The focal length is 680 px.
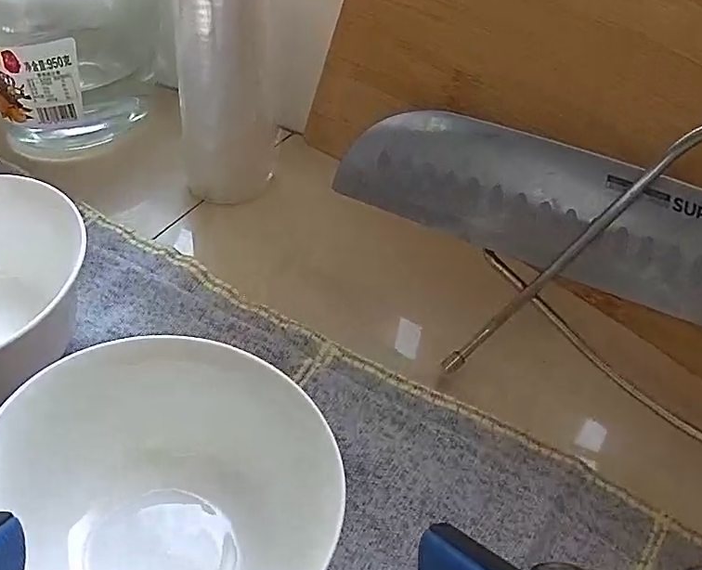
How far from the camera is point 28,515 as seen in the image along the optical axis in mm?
185

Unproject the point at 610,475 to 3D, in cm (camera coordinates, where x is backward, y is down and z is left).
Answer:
(-25.4, 7.1, -10.5)

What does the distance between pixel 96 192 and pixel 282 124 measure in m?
0.119

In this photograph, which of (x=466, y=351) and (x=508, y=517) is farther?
(x=466, y=351)

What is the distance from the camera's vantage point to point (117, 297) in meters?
0.292

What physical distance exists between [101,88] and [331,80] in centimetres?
14.8

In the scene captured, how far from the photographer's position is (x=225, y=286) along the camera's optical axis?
0.301 meters

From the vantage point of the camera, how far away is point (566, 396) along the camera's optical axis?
280 millimetres

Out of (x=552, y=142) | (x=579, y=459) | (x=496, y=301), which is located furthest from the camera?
(x=496, y=301)

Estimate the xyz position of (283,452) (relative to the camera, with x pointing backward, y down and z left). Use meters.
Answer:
(-0.206, 0.051, 0.020)

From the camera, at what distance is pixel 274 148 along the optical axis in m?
0.354

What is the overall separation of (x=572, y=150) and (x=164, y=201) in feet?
0.693

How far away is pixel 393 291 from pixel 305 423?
4.85 inches

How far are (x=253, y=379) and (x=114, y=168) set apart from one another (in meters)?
0.210

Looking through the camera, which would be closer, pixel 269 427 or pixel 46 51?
pixel 269 427

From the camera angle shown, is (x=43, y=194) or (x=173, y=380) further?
(x=43, y=194)

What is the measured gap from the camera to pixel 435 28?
0.254 meters

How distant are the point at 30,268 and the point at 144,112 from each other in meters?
0.160

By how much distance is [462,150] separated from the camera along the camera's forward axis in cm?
25.4

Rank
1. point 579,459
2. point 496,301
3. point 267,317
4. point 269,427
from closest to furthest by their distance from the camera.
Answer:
point 269,427 < point 579,459 < point 267,317 < point 496,301

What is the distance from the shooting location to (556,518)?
0.239 metres

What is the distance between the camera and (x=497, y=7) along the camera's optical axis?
23.9 cm

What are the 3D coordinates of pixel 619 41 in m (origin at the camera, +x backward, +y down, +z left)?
(-0.218, -0.085, -0.096)
